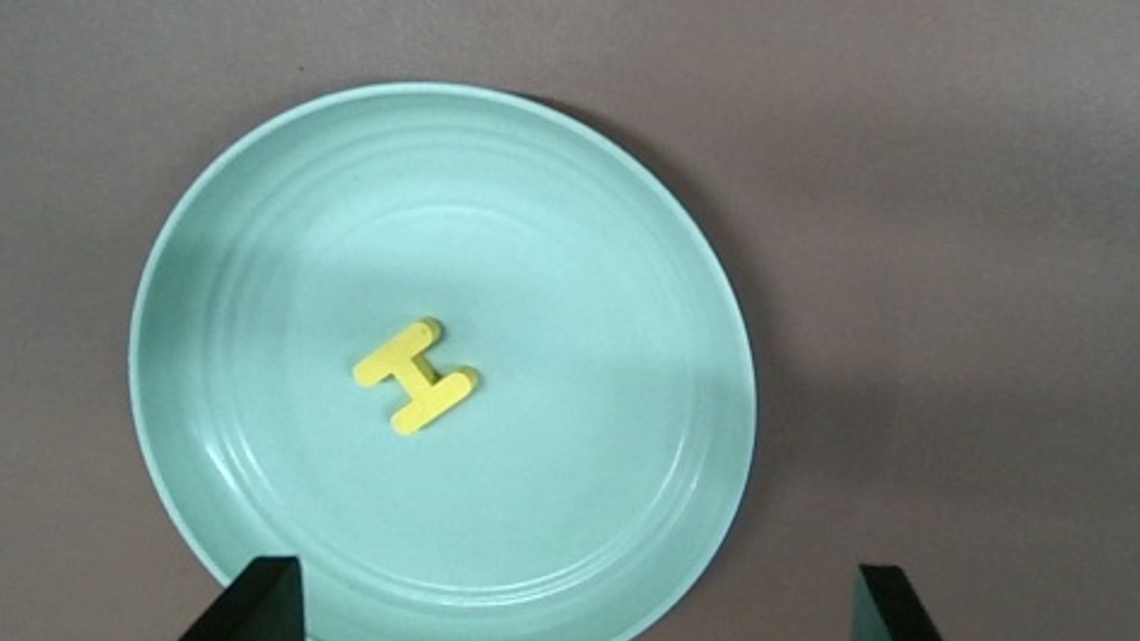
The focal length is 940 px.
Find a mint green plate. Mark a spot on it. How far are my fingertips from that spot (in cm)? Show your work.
Where the fingertips would meet: pixel (580, 611), depth ≈ 16.4 cm
Mint green plate: pixel (673, 300), depth ≈ 29.6 cm
Ahead = object depth − fingertip depth = 29.6 − 16.4 = 13.2 cm
Right of the fingertips ≈ 2.1 cm
Down from the fingertips ≈ -4.9 cm
Distance = √(ahead² + right² + down²) = √(13.2² + 2.1² + (-4.9)²) = 14.2 cm
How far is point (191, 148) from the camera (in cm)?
30.7
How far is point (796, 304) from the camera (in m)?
0.305
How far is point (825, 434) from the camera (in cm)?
31.4
